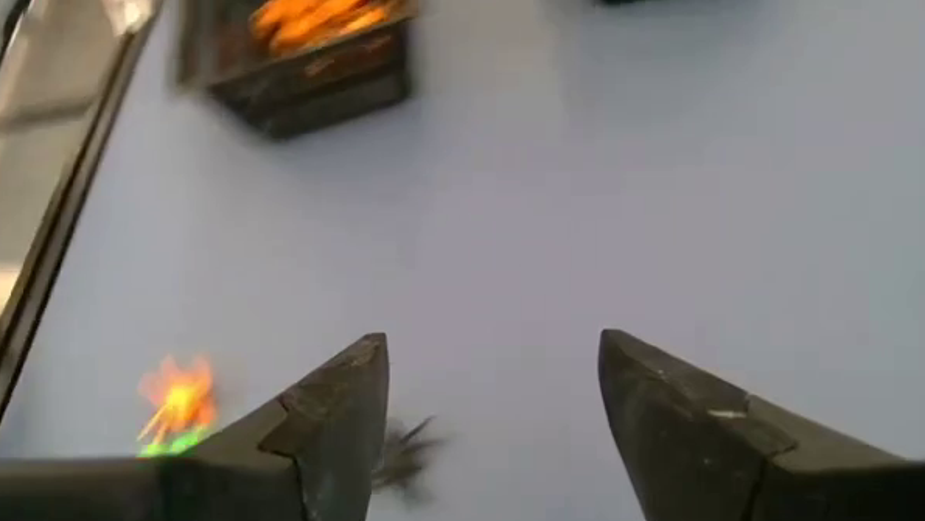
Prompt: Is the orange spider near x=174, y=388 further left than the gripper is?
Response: yes

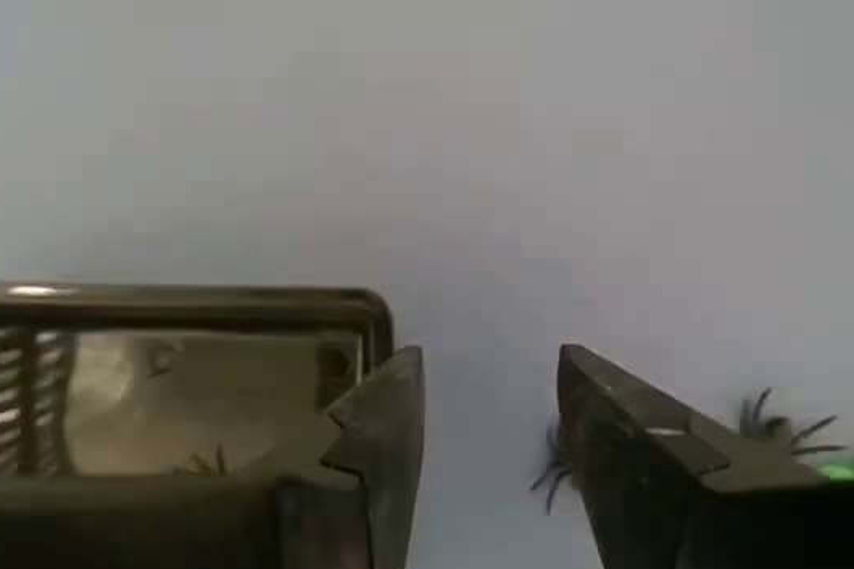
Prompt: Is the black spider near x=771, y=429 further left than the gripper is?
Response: no

